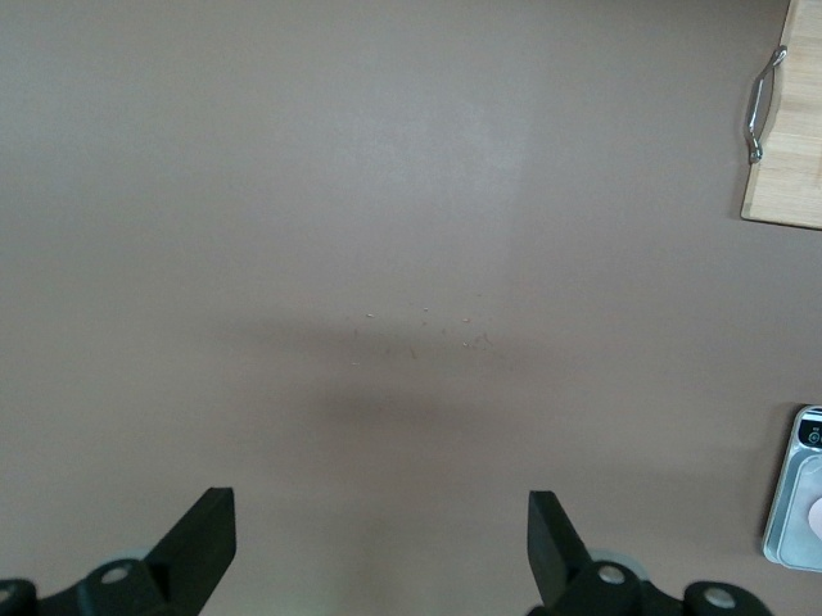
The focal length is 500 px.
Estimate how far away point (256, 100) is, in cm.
53.9
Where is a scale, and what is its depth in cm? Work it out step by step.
Pixel: (799, 487)
Endpoints: (791, 429), (791, 567)
Span in the image = 567 − 429 = 138 px
Actual span ≈ 16.6 cm
Depth = focal length × actual span ÷ span in the image = 500 × 16.6 ÷ 138 = 60.1 cm
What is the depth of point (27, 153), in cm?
55.1
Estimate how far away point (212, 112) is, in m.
0.542
